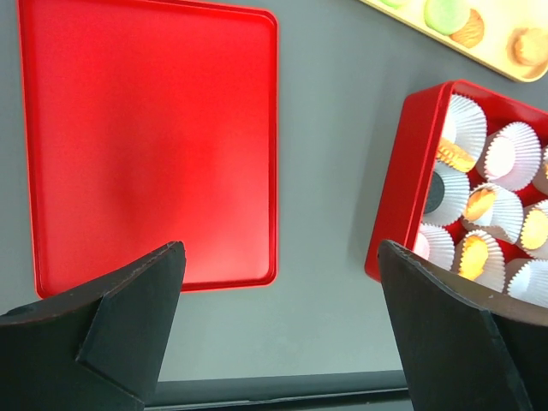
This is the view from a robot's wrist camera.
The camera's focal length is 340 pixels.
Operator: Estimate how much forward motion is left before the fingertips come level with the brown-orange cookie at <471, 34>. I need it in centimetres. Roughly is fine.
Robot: 28 cm
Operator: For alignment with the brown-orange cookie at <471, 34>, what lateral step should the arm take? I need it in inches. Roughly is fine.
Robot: right: 8 in
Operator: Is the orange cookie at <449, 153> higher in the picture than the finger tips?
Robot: yes
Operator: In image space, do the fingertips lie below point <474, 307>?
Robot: no
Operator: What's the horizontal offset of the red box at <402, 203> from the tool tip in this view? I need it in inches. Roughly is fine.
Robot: right: 5 in
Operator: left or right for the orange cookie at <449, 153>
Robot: right
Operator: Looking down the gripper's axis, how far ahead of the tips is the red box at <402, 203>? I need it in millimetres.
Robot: 123 mm
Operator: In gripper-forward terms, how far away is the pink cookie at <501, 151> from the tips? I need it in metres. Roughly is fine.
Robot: 0.21 m
